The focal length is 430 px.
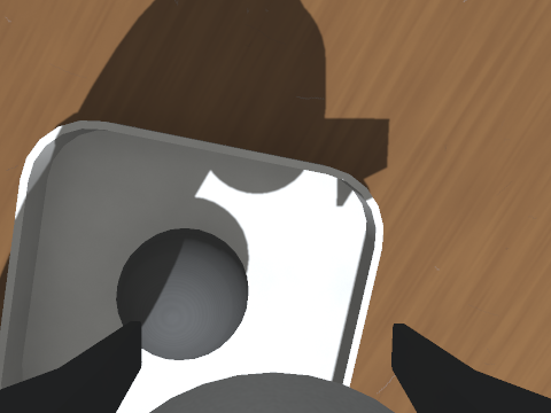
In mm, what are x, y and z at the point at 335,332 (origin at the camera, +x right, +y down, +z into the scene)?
(37, 77, 267)

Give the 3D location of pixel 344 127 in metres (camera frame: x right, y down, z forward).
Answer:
(0.041, -0.046, 0.253)

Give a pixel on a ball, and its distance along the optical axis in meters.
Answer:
(183, 293), 0.194 meters

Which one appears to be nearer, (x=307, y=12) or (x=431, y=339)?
(x=307, y=12)

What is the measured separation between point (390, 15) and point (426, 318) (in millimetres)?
183

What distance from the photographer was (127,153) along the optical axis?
24.8 centimetres

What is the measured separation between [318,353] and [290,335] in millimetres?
21

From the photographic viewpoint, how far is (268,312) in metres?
0.264

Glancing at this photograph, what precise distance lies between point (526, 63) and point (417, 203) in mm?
102

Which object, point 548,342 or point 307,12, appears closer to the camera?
point 307,12

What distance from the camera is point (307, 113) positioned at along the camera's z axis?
25.1 centimetres

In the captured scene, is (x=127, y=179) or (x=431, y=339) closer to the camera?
(x=127, y=179)

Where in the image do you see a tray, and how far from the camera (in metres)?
(162, 187), 0.251 metres

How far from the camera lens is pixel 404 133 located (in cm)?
25.5

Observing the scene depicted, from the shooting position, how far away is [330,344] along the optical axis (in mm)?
268

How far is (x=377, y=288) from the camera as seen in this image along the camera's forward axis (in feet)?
0.878

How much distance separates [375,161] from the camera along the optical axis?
10.11 inches

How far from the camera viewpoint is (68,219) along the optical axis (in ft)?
0.826

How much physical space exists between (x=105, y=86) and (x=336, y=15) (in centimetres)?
13.8
